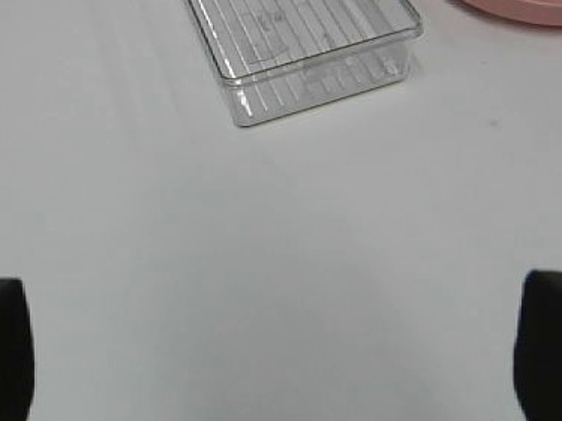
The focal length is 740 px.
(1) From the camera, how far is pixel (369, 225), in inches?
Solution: It's roughly 16.7 inches from the lens.
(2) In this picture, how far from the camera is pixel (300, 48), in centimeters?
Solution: The depth is 51.3 centimeters.
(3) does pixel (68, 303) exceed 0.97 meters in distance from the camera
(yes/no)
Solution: No
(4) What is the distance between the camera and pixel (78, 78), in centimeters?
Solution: 50.6 centimeters, roughly.
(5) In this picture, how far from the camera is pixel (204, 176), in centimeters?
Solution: I'd estimate 45.1 centimeters.
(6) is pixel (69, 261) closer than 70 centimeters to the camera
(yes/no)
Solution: Yes
